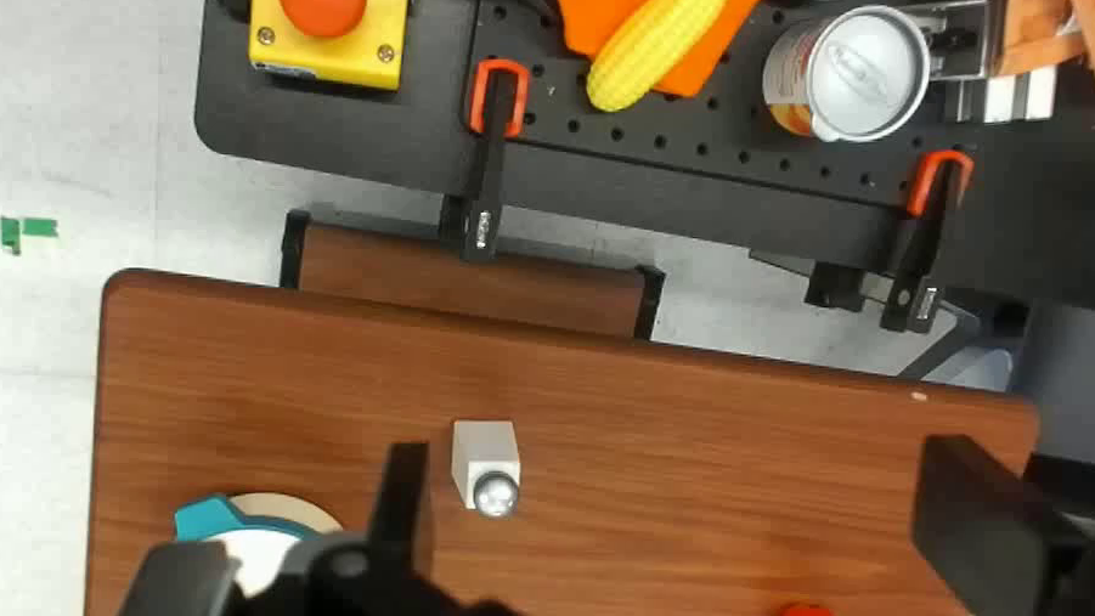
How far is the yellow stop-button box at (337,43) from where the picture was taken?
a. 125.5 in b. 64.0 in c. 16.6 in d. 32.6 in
c
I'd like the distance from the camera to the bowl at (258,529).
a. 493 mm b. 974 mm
a
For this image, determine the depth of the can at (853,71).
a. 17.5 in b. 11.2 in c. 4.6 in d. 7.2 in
a
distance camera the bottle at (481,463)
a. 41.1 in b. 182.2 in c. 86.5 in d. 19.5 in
d
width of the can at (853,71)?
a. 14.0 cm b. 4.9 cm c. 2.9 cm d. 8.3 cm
d
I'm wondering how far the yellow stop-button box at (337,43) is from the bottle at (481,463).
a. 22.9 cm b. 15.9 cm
a
